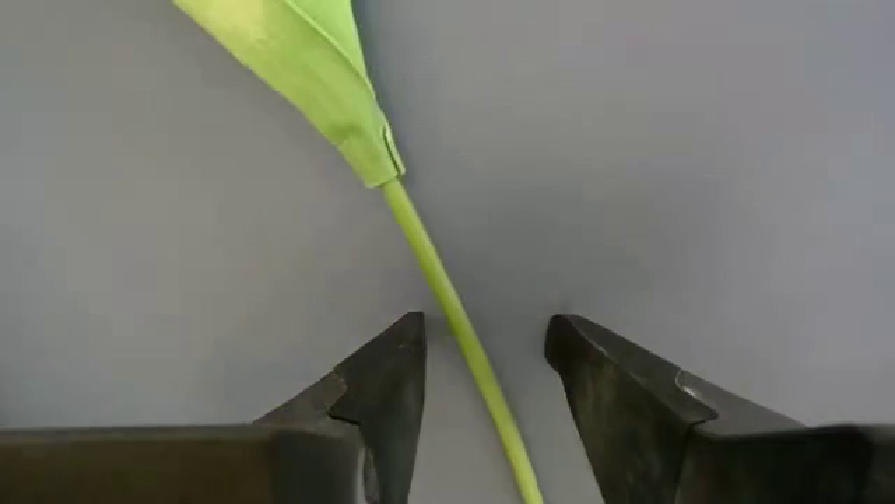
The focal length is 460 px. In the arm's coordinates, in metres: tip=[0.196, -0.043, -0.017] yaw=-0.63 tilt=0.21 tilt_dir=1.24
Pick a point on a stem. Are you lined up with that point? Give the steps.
Stem: pixel (467, 335)
Spot straight below the gripper: (493, 332)
Gap right in the image ≈ -0.006 m
Gap up in the image ≈ 0.000 m
Image right, in the arm's axes = (cos(yaw), sin(yaw)) = (cos(-0.63), sin(-0.63)) = (0.808, -0.589)
Image up, in the arm's axes = (-sin(yaw), cos(yaw)) = (0.589, 0.808)
Move = gap right × image right + gap up × image up = -0.006 × (0.808, -0.589) + 0.000 × (0.589, 0.808) = (-0.005, 0.004) m
Target = tip + move = (0.196, -0.043) + (-0.005, 0.004) = (0.191, -0.039) m
Distance to move = √((-0.005)² + 0.004²) = 0.006 m
Lined up (within 0.02 m)? 0.006 < 0.02, so yes
